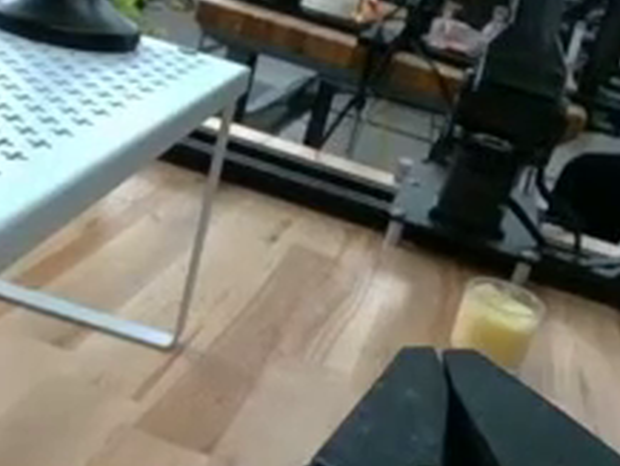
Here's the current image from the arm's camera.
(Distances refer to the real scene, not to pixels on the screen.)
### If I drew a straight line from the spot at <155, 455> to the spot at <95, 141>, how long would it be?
around 16.7 cm

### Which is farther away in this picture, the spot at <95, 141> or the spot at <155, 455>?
the spot at <155, 455>

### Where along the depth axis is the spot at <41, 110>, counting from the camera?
around 31.4 cm

